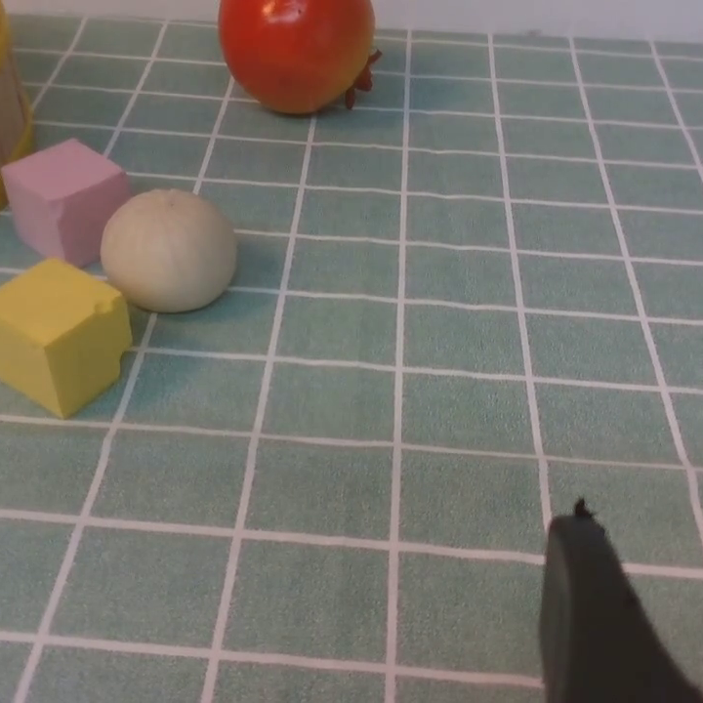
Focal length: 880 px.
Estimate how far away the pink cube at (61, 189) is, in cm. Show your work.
Physical span ≈ 4.8 cm
Edge pixels: (33, 248), (84, 145)
Span in pixels = √((84 − 33)² + (248 − 145)²) = 115 px
Distance = focal length × physical span ÷ span in pixels = 880 × 4.8 ÷ 115 = 36.7 cm
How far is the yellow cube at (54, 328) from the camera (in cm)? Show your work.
Physical span ≈ 4.9 cm
Edge pixels: (21, 273), (95, 396)
Span in pixels = √((95 − 21)² + (396 − 273)²) = 144 px
Distance = focal length × physical span ÷ span in pixels = 880 × 4.9 ÷ 144 = 29.9 cm
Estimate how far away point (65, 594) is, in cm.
25.9
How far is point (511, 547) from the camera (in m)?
0.28
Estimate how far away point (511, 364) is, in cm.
33.5
